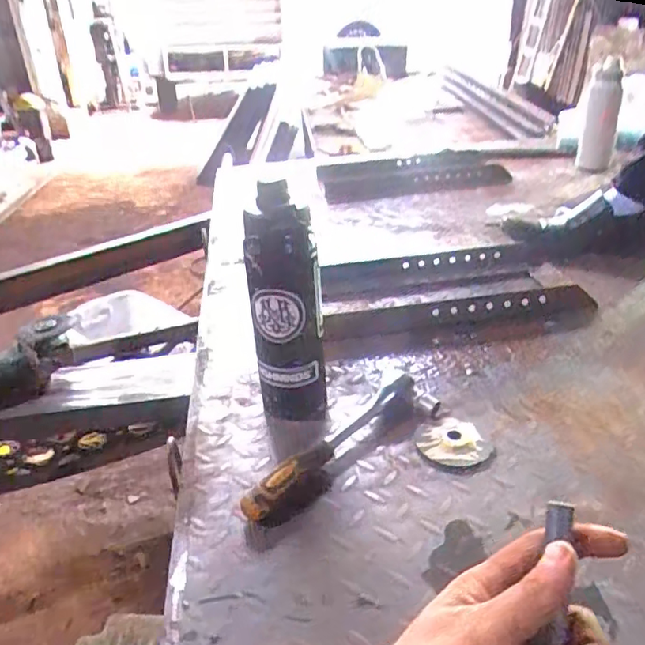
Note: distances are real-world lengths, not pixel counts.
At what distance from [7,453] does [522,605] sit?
4.887 feet

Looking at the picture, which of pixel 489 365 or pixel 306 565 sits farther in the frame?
pixel 489 365

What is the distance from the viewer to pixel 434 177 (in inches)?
58.05

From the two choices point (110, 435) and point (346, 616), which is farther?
point (110, 435)

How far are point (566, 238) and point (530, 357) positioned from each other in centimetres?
35.3

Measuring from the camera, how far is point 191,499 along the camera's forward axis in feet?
1.822

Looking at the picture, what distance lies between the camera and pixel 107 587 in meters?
1.681

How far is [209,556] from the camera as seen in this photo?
49.7cm

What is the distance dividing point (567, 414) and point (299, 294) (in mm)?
325

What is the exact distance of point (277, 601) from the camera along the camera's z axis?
452 millimetres

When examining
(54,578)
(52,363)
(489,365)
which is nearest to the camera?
(489,365)

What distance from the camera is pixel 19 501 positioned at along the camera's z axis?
74.48 inches

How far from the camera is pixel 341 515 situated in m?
0.519

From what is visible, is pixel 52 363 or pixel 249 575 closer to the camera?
pixel 249 575

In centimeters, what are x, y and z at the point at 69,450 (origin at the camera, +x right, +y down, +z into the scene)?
(-66.4, 33.6, 149.9)

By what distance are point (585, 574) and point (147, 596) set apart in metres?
1.534

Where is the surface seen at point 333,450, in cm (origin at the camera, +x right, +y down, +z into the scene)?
(1.2, 13.0, 58.4)

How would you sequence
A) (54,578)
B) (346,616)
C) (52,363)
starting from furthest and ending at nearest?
(54,578) → (52,363) → (346,616)

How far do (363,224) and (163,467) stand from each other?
1277 mm

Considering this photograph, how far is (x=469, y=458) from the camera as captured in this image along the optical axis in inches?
22.74

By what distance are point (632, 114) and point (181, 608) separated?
2.427m

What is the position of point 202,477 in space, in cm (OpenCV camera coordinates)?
(-12.1, 15.7, 57.8)

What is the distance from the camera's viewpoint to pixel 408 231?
3.858 ft
